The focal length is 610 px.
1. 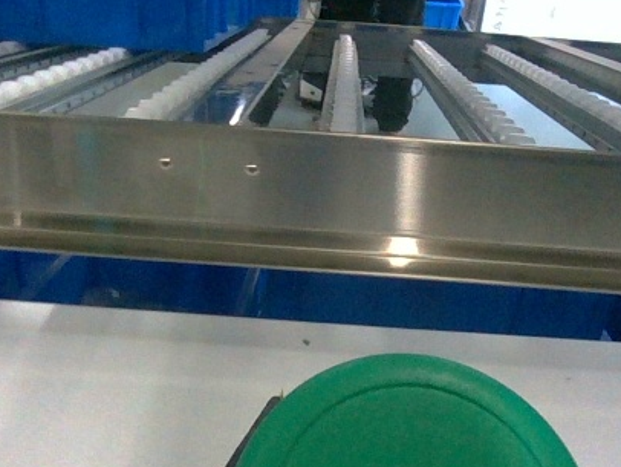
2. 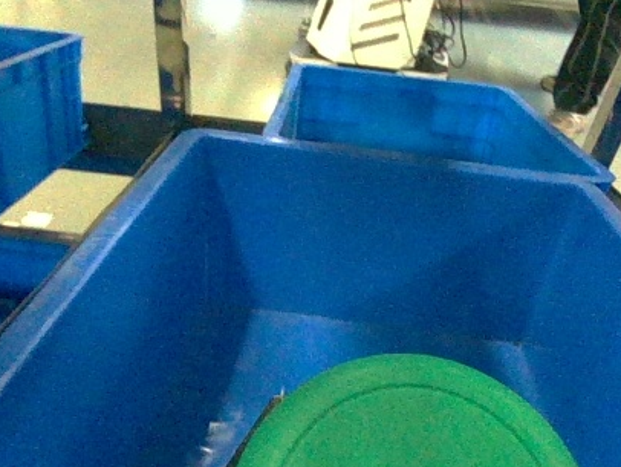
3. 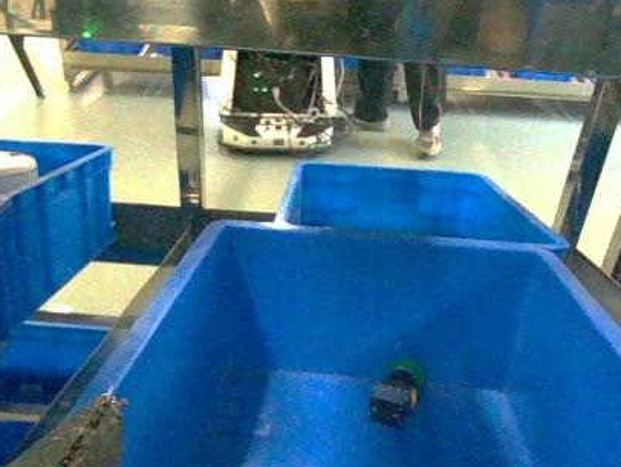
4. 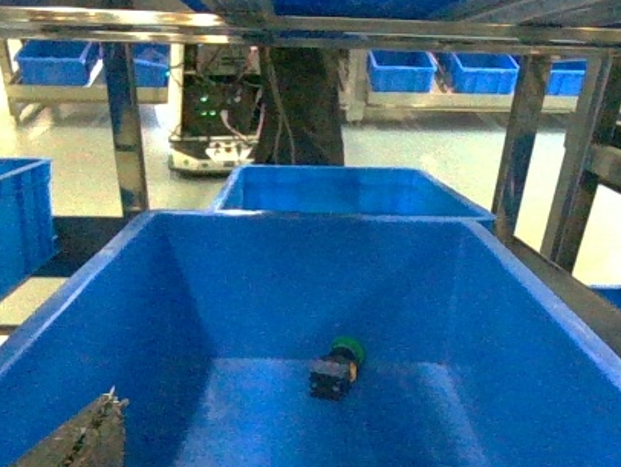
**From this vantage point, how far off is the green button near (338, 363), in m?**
0.614 m

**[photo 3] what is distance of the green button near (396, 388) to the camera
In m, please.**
0.604 m

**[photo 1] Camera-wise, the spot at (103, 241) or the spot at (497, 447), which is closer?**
The spot at (497, 447)

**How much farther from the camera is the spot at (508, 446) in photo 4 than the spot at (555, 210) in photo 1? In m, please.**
0.075 m

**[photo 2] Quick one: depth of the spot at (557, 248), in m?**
0.537 m

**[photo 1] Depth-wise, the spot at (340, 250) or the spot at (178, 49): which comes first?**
The spot at (340, 250)

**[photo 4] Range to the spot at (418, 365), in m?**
0.676 m

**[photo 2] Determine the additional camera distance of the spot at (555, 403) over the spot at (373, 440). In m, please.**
0.419 m

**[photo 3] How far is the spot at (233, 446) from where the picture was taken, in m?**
0.558 m

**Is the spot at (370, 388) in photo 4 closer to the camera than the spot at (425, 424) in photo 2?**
No

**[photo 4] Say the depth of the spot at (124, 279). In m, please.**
0.522 m

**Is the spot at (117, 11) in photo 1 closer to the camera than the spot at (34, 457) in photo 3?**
No

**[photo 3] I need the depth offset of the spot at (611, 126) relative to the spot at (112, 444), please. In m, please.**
0.871 m

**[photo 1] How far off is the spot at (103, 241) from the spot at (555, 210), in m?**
0.301 m

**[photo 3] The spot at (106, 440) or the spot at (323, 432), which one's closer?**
The spot at (106, 440)

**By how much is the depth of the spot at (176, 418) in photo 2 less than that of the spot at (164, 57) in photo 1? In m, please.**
0.429 m

